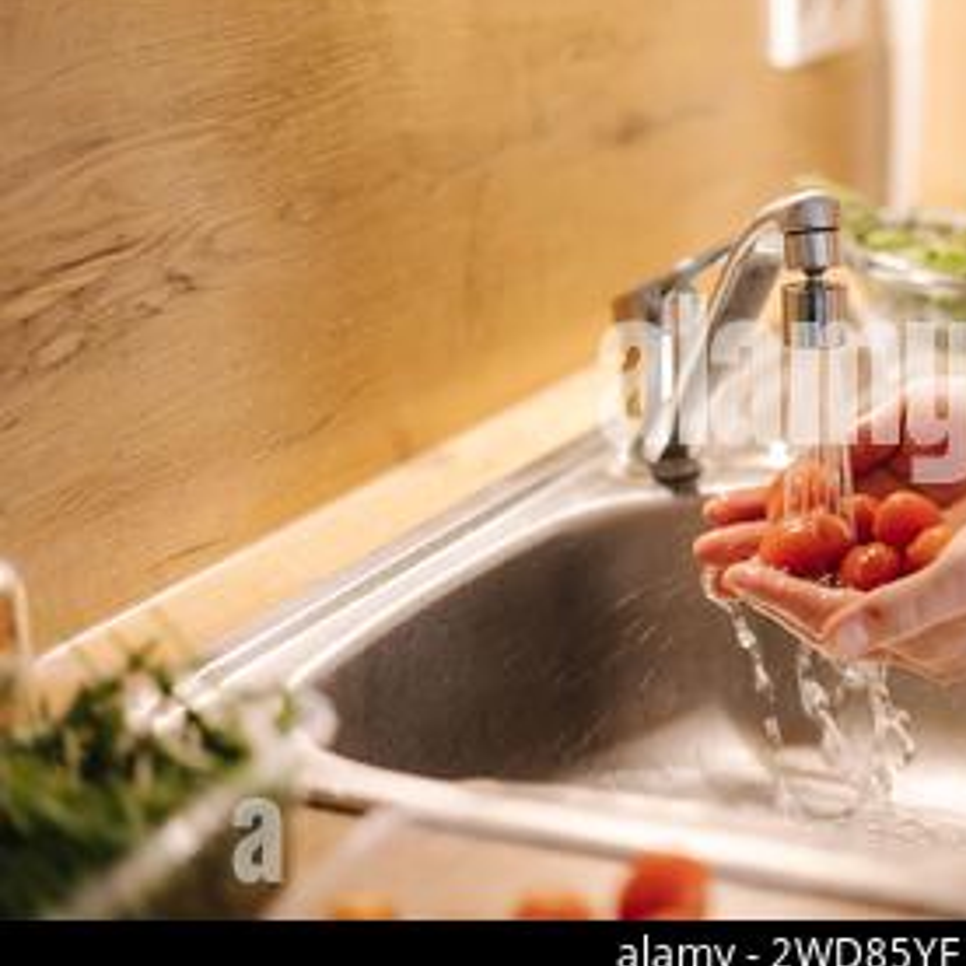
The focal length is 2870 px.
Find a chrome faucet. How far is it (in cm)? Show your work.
Location: (729, 302)
Edges: (635, 453), (827, 194)
Span in the image = √((827 − 635)² + (453 − 194)²) = 322 px
Actual span ≈ 16.6 cm
Depth = focal length × actual span ÷ span in the image = 2870 × 16.6 ÷ 322 = 148.0 cm
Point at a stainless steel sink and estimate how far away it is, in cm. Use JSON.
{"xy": [677, 757], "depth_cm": 150.0}
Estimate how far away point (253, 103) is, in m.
1.41
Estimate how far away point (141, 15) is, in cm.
133.3
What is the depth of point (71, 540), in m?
1.33
